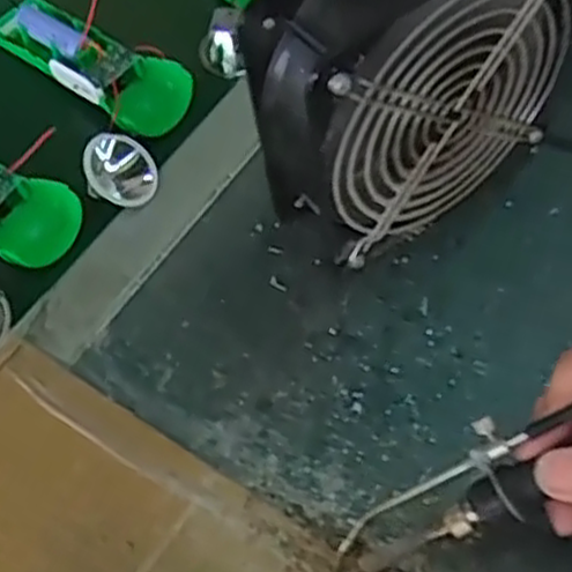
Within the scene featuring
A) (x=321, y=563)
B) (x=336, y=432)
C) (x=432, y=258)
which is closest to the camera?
(x=321, y=563)

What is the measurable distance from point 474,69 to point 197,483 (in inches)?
8.66

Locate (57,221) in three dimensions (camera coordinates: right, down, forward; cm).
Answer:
(-12.2, -3.4, 46.2)

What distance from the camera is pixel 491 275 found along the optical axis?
1.426ft

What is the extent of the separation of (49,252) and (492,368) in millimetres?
236

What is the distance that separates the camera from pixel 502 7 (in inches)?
14.17

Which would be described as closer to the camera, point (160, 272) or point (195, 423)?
point (195, 423)

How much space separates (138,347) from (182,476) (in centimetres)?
7.4

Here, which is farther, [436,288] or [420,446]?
[436,288]

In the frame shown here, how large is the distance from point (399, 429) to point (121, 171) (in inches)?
7.96

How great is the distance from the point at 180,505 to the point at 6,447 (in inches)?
3.45

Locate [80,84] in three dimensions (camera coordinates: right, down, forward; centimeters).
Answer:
(-11.5, -11.3, 48.7)

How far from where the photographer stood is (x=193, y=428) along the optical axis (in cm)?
40.8

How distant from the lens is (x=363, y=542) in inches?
14.72

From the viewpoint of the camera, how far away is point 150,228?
18.32 inches

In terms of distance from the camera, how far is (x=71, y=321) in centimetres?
43.9

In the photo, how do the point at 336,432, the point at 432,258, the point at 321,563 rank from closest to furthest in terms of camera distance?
1. the point at 321,563
2. the point at 336,432
3. the point at 432,258

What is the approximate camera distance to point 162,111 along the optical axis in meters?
0.484

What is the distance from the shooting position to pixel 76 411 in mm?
409

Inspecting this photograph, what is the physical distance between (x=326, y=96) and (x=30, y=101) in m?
0.300

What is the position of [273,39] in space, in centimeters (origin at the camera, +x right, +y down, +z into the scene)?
(-0.5, -9.8, 34.6)

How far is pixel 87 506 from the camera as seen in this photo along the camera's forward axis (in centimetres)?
38.4

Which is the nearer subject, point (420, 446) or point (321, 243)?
point (420, 446)
